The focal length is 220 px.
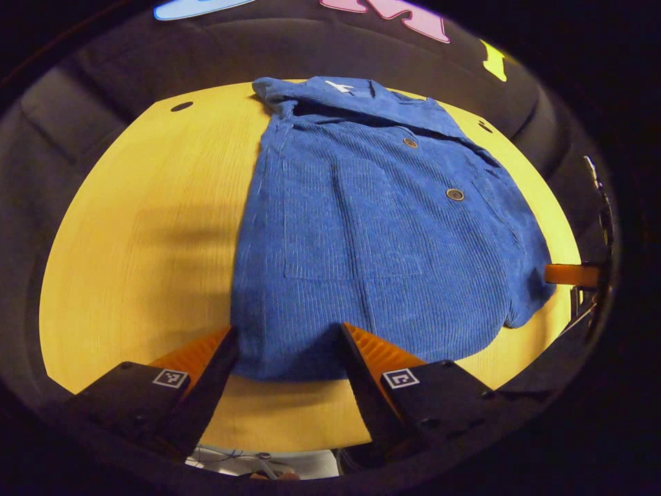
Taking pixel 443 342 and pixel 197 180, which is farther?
pixel 197 180

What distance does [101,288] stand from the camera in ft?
0.43

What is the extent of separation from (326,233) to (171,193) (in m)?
0.18

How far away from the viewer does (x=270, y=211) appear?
187mm

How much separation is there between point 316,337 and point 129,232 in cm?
22.9

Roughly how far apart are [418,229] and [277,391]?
0.20 metres

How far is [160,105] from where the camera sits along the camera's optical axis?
319 millimetres

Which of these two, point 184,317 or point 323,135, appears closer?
point 184,317

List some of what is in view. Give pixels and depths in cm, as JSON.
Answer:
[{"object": "blue shirt", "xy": [370, 233], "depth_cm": 18.9}]

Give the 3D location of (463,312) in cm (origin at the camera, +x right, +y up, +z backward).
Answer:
(12.1, -6.1, -16.2)

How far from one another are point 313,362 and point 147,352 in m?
0.14

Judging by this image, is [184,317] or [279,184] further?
[279,184]

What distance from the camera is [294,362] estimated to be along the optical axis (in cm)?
13.3

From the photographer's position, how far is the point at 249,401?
0.12 m

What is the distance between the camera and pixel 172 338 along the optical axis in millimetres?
129

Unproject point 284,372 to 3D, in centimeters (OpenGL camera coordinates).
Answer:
(-2.7, -9.9, -12.9)

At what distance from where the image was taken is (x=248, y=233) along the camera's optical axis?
6.98 inches

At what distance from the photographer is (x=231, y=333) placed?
0.12 meters
